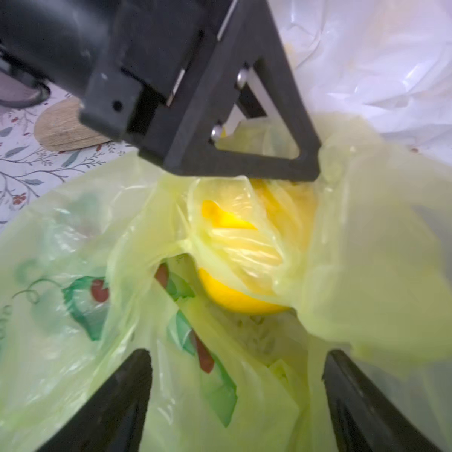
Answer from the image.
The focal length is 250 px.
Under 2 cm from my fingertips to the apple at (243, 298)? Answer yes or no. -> No
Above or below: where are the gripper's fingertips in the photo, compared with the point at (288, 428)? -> Above
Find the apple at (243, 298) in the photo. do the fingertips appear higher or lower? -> Lower
